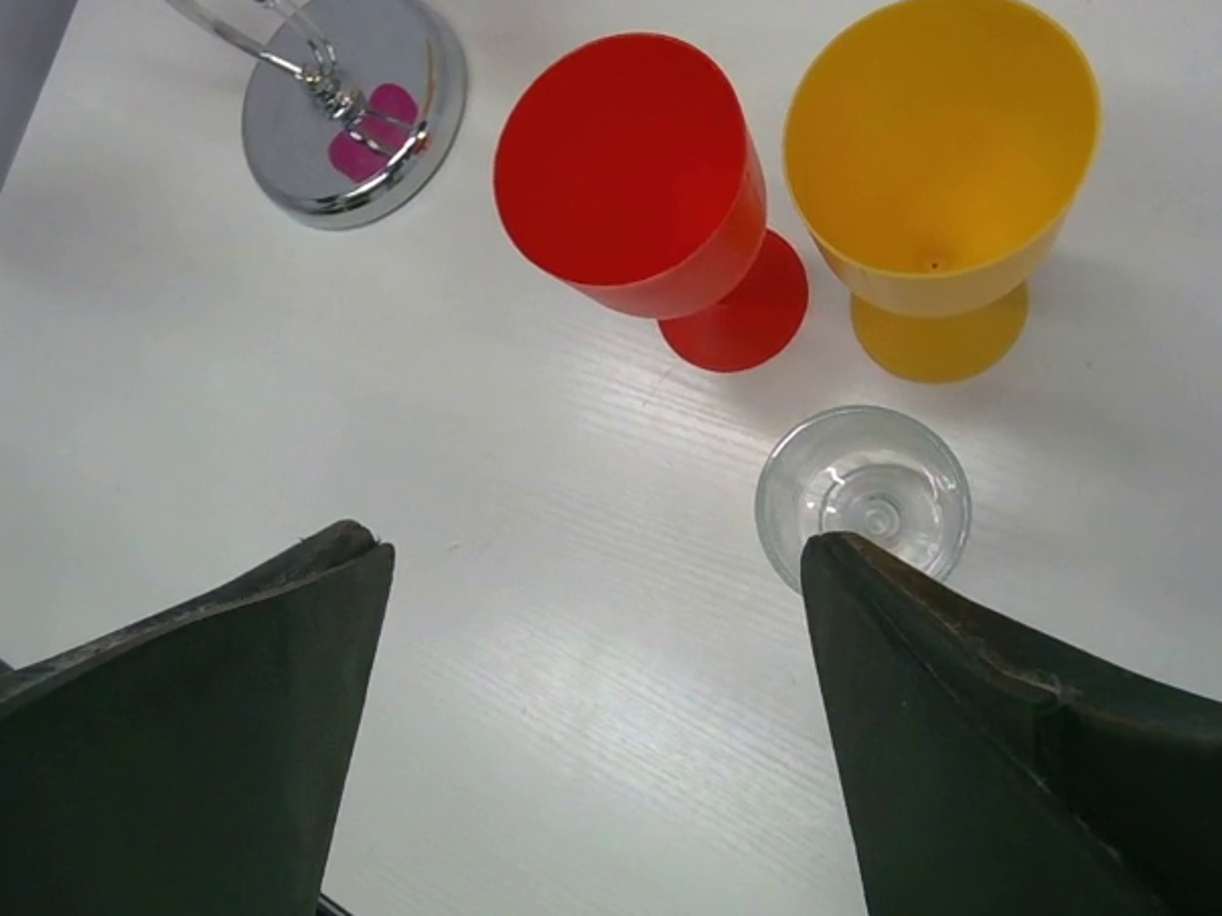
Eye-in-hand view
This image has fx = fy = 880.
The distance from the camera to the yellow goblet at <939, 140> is 0.295 meters.
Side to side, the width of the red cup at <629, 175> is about 0.077 meters.
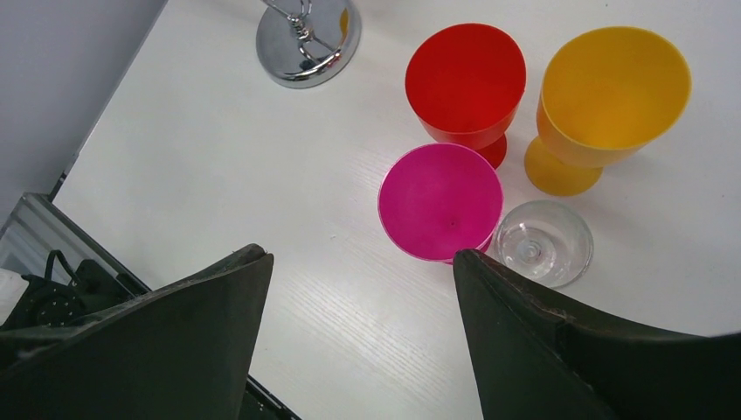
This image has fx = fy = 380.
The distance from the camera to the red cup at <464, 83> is 0.318 meters.
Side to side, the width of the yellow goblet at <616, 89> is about 0.083 meters.
